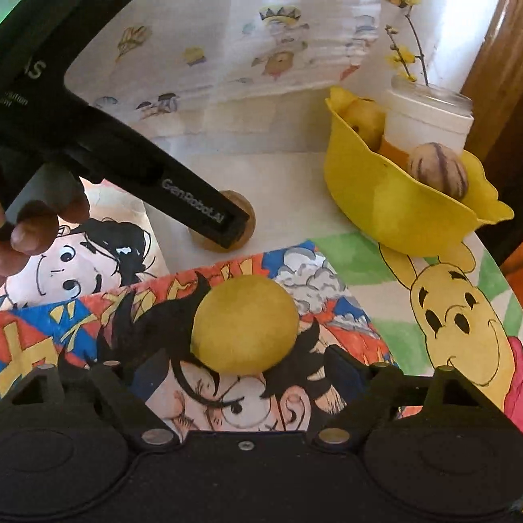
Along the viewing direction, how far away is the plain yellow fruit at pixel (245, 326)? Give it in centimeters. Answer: Approx. 14.9 centimeters.
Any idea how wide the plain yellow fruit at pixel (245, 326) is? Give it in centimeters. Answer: Approx. 5.6 centimeters.
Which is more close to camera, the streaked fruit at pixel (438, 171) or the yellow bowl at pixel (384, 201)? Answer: The streaked fruit.
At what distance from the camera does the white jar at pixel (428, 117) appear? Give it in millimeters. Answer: Approx. 178 millimeters.
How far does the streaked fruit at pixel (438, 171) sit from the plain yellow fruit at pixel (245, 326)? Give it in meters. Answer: Approx. 0.166 meters.
